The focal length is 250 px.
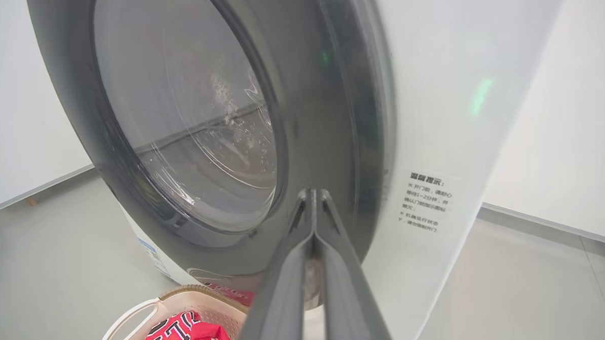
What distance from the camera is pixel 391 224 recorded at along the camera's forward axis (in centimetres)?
19.5

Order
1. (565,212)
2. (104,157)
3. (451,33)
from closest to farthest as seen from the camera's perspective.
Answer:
1. (451,33)
2. (104,157)
3. (565,212)

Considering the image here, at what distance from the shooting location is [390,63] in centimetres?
14.5

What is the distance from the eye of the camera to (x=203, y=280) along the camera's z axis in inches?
16.39

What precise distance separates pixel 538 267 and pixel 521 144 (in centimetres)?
37.0

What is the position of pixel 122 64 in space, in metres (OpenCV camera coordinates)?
(-0.218, -0.128, 0.295)

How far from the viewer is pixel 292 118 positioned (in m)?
0.161

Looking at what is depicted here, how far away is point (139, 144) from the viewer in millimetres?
367

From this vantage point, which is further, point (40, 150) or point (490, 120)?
point (40, 150)

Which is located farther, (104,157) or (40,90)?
(40,90)

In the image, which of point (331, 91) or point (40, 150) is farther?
point (40, 150)

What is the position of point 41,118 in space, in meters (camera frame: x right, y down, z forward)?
(-0.847, -0.167, 0.768)

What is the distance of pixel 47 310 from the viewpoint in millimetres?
523

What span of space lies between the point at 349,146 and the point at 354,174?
0.063ft

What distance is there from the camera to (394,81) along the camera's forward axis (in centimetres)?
14.8

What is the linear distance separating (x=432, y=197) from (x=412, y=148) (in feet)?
0.125

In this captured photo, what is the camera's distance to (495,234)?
792 millimetres

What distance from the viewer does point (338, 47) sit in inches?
5.10

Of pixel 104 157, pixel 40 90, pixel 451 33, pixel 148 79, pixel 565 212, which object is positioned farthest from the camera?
pixel 40 90

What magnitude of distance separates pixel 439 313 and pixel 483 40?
2.084 ft

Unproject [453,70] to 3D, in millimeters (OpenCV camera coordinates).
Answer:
(81, -53, 132)

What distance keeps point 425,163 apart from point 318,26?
0.105 meters

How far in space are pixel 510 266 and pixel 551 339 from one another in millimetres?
205
